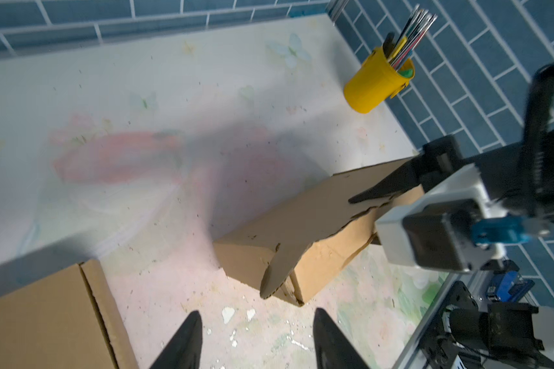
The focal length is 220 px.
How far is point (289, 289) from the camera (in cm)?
19.3
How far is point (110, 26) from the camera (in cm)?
39.0
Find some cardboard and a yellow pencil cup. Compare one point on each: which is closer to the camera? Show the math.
Cardboard: at (54, 325), depth ≈ 21.2 cm
Yellow pencil cup: at (377, 83), depth ≈ 48.8 cm
Depths: 21.2 < 48.8
Closer: cardboard
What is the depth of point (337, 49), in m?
0.612
